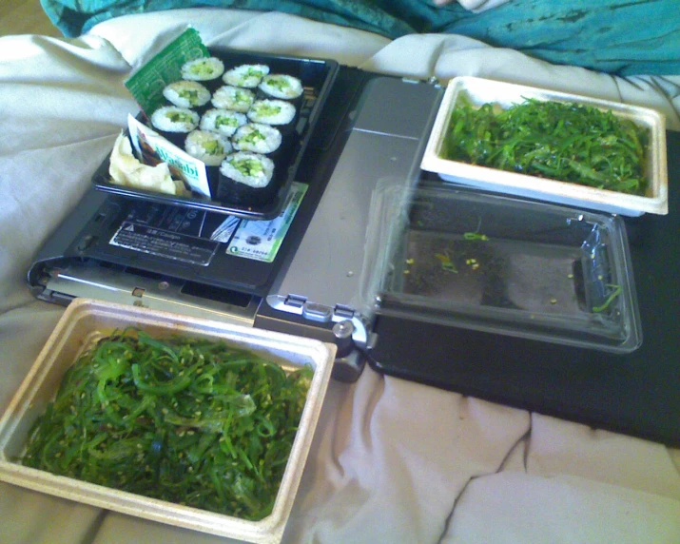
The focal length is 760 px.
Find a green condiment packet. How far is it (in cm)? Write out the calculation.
Position in the image: (165, 69)
Edge pixels: (136, 100), (199, 34)
Size in the image = √((199 - 136)² + (100 - 34)²) = 91 px
Real size ≈ 6.2 cm
Distance from the camera = focal length × real size / size in the image = 760 × 6.2 / 91 = 51.8 cm
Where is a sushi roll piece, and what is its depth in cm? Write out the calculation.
Position in the image: (246, 179)
Edge pixels: (220, 179), (272, 179)
Size in the image = 272 - 220 = 52 px
Real size ≈ 3.2 cm
Distance from the camera = focal length × real size / size in the image = 760 × 3.2 / 52 = 46.8 cm
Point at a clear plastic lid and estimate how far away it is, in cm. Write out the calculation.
Position in the image: (503, 267)
Edge pixels: (368, 239), (634, 296)
Size in the image = √((634 - 368)² + (296 - 239)²) = 272 px
Real size ≈ 16.3 cm
Distance from the camera = focal length × real size / size in the image = 760 × 16.3 / 272 = 45.5 cm
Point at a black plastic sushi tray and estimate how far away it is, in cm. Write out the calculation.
Position in the image: (284, 162)
Edge pixels: (166, 204), (338, 68)
Size in the image = √((338 - 166)² + (204 - 68)²) = 219 px
Real size ≈ 14.5 cm
Distance from the camera = focal length × real size / size in the image = 760 × 14.5 / 219 = 50.3 cm
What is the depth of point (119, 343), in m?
0.42
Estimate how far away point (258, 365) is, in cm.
41.4
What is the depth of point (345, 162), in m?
0.50
